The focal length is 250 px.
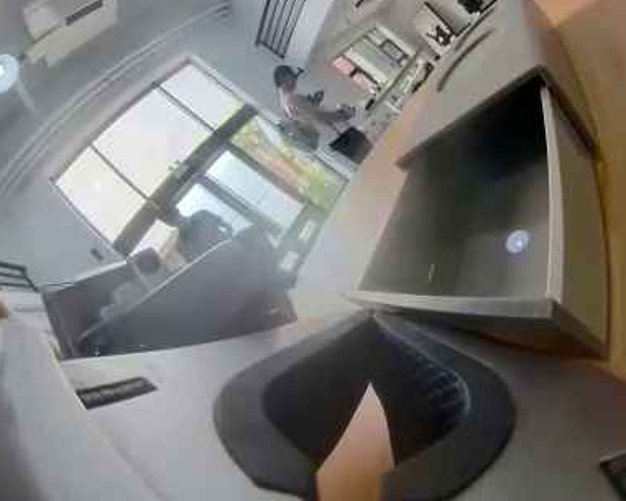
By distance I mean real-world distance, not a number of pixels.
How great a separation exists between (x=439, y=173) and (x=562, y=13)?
0.31 meters

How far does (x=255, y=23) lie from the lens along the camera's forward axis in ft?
13.71

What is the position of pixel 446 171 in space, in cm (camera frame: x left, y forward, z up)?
(-10.0, 16.2, 5.7)

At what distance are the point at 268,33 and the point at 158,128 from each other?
3.15m

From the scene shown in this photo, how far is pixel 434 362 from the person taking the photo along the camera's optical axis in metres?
0.07

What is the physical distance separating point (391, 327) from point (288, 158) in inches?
207.11

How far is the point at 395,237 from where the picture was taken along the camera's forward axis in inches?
6.05

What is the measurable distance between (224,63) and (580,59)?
6.13 m

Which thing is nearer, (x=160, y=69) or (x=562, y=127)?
(x=562, y=127)

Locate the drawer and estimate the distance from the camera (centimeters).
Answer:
(492, 219), 14.2 centimeters

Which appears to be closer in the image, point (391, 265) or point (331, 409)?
point (331, 409)

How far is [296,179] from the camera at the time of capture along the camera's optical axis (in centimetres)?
499.7

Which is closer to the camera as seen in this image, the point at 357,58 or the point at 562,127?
the point at 562,127

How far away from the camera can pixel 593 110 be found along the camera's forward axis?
8.1 cm

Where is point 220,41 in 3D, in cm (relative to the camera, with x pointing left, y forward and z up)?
(239.0, 435.4, 444.4)

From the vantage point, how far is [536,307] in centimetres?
5.8

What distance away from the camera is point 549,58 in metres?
0.06

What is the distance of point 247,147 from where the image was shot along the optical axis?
4752 millimetres
